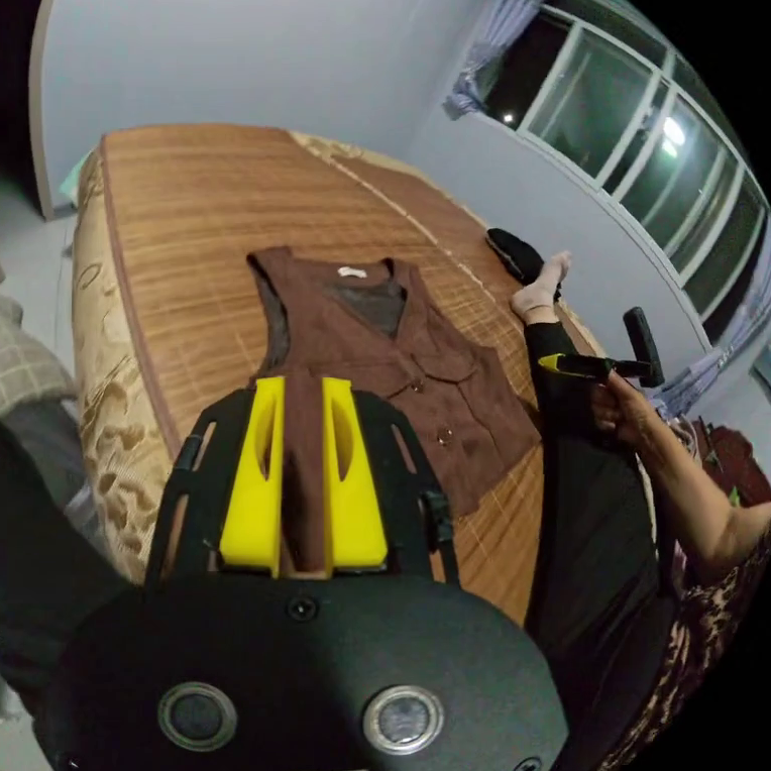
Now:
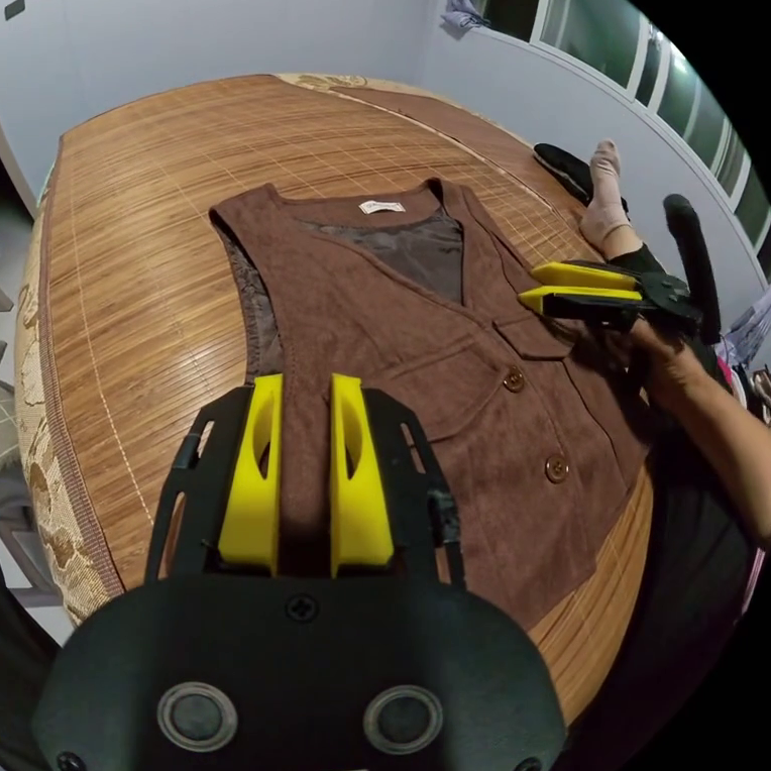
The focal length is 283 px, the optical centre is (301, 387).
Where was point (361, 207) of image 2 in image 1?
[339, 271]
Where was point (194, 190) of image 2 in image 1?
[232, 233]
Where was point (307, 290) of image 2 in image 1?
[303, 315]
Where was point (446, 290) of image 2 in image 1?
[385, 329]
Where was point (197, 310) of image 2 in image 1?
[240, 312]
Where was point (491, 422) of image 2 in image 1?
[399, 400]
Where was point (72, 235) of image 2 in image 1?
[138, 238]
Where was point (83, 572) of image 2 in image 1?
[149, 449]
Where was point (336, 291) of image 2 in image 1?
[319, 318]
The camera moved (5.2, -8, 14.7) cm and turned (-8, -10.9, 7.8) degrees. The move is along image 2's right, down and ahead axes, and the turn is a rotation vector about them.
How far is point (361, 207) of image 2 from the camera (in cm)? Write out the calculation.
Same point in image 1: (339, 271)
Lens distortion: too large to triangulate
Depth ≈ 27.8 cm
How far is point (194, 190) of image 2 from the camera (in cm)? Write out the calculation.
Same point in image 1: (232, 233)
Lens distortion: too large to triangulate
Depth ≈ 28.6 cm
